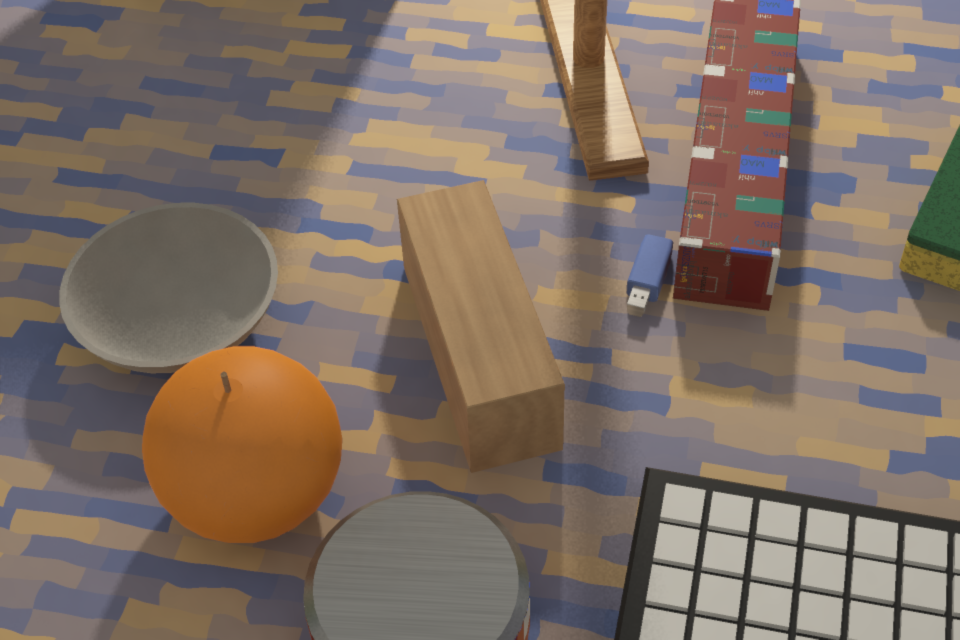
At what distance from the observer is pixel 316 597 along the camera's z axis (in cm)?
52.9

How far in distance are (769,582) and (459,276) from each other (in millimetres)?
180

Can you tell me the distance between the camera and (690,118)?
2.421 feet

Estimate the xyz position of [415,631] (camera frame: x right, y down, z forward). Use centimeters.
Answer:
(-2.4, 11.4, 51.9)

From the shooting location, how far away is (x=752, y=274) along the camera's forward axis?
63.7cm

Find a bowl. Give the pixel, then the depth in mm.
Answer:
(168, 286), 670 mm

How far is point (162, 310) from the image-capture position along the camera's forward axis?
26.00 inches

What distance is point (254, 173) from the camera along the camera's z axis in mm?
722

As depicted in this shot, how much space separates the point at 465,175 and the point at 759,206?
6.04 inches

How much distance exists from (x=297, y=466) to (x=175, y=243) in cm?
17.7

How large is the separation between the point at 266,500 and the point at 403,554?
56 mm

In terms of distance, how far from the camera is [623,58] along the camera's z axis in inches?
30.29

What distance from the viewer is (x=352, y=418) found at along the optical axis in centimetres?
62.3

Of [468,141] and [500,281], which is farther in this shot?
[468,141]

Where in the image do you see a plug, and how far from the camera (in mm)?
(648, 273), 656 mm

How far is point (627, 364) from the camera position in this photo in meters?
0.64

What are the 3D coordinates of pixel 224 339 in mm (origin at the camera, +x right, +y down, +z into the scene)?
(-116, 9, 647)

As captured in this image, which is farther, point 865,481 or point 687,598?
point 865,481

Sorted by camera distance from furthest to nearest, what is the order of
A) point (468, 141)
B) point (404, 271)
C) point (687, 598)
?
point (468, 141), point (404, 271), point (687, 598)
